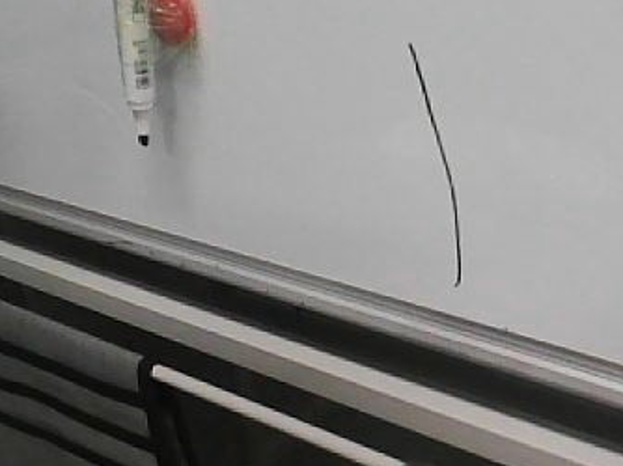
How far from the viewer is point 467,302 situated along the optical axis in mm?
396

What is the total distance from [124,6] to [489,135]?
0.174m

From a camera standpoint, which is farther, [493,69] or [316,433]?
[316,433]

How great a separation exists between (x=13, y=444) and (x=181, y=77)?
1.503 ft

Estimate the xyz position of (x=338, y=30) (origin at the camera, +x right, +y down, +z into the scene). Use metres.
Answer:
(0.011, -0.082, 0.380)

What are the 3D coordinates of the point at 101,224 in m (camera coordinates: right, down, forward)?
(-0.123, -0.004, 0.555)

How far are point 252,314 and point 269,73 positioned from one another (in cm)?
15.4

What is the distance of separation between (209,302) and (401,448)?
0.471 feet

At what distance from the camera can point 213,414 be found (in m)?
0.594

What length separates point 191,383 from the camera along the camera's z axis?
1.905 feet

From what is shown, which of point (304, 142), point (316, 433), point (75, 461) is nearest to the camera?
point (304, 142)

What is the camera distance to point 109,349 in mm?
623

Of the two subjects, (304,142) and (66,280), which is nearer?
(304,142)

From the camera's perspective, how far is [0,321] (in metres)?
0.699

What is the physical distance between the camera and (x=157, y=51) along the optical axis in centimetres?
44.3

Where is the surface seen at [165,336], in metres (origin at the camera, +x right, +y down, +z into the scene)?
(-0.088, 0.063, 0.559)

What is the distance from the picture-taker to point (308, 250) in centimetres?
44.7

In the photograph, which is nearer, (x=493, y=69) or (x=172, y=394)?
(x=493, y=69)

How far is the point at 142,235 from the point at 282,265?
4.19 inches

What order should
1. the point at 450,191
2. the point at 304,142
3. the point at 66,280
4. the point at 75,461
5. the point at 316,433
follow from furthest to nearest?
the point at 75,461 → the point at 66,280 → the point at 316,433 → the point at 304,142 → the point at 450,191

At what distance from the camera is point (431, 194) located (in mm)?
384

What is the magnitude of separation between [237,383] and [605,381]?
253 mm

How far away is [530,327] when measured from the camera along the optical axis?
378mm
